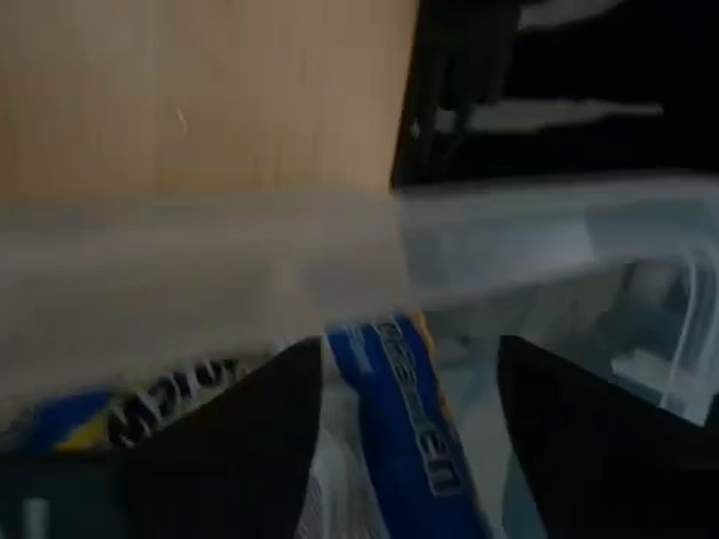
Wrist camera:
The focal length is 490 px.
depth from camera for point [101, 65]
In millimeters, please. Number only. 164
What depth would a depth sensor at the camera report for point [345, 41], in millimeters? Number only. 206
How far from the camera would you say point [219, 187] is, in millimeters? Number only. 198
What's the spatial distance between point [101, 65] and point [68, 217], in millimeters? Number only. 54
Give me the range from the camera to point [354, 117]. In millimeters, please. Number only. 220
Find the distance between point [345, 41] and point [219, 187]. In millimeters, please. Number only. 82
Report the depth value at point [388, 89]. In millimeters, please. Number only. 224
How far does point [237, 108] lie from the point of view of this shot, in millimeters? Number only. 192
